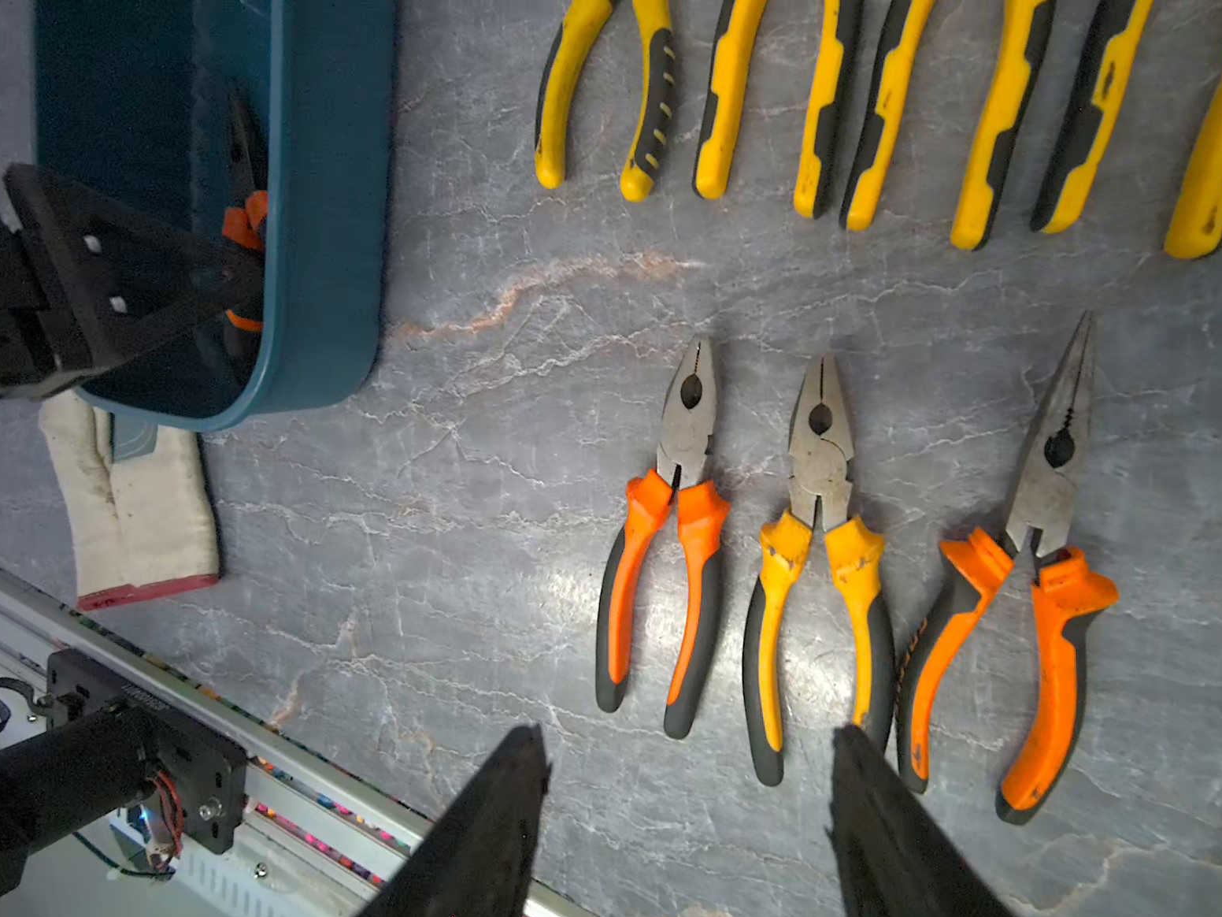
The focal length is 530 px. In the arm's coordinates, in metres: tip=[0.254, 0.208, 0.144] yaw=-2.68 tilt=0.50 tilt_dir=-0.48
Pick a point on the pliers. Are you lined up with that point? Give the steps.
Pliers: at (678, 480)
Spot straight below the gripper: (773, 581)
Offset right in the picture ≈ -0.042 m
Offset up in the picture ≈ 0.034 m
Picture right, in the arm's axes = (cos(yaw), sin(yaw)) = (cos(-2.68), sin(-2.68)) = (-0.895, -0.445)
Picture up, in the arm's axes = (-sin(yaw), cos(yaw)) = (0.445, -0.895)
Move = offset right · picture right + offset up · picture up = -0.042 · (-0.895, -0.445) + 0.034 · (0.445, -0.895) = (0.053, -0.012) m
Target = tip + move = (0.254, 0.208) + (0.053, -0.012) = (0.307, 0.196) m
Distance to move = √(0.053² + (-0.012)²) = 0.054 m
Lined up (within 0.02 m)? 0.054 ≥ 0.02, so no
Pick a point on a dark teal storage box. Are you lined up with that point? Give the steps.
Dark teal storage box: at (137, 64)
Spot straight below the gripper: (773, 581)
Offset right in the picture ≈ -0.317 m
Offset up in the picture ≈ 0.221 m
Picture right, in the arm's axes = (cos(yaw), sin(yaw)) = (cos(-2.68), sin(-2.68)) = (-0.895, -0.445)
Picture up, in the arm's axes = (-sin(yaw), cos(yaw)) = (0.445, -0.895)
Move = offset right · picture right + offset up · picture up = -0.317 · (-0.895, -0.445) + 0.221 · (0.445, -0.895) = (0.382, -0.057) m
Target = tip + move = (0.254, 0.208) + (0.382, -0.057) = (0.636, 0.151) m
Distance to move = √(0.382² + (-0.057)²) = 0.386 m
Lined up (within 0.02 m)? 0.386 ≥ 0.02, so no
